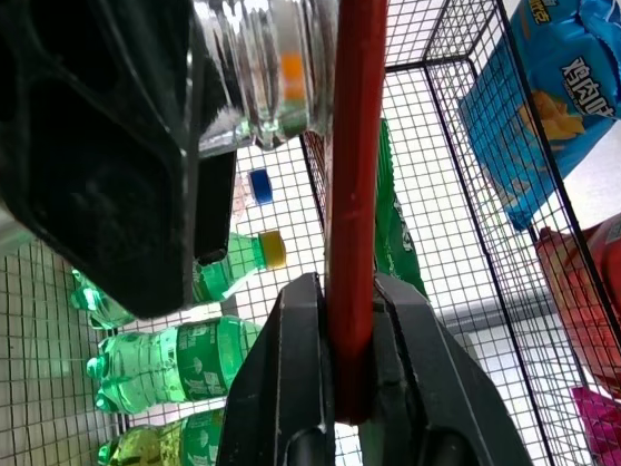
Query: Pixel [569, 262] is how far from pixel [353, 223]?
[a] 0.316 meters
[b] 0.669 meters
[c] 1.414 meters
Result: a
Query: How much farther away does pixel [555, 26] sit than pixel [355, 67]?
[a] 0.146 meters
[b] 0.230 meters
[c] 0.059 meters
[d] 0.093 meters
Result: b
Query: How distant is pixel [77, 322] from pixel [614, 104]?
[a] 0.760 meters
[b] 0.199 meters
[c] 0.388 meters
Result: c
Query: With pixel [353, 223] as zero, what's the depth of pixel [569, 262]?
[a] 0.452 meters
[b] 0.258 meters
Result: b
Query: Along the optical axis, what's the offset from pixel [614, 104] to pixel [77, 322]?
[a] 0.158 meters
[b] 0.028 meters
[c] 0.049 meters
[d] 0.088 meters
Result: c
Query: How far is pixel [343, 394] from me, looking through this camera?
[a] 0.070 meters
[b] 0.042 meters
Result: a
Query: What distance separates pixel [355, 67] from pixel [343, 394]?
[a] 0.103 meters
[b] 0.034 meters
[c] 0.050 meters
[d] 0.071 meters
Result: c
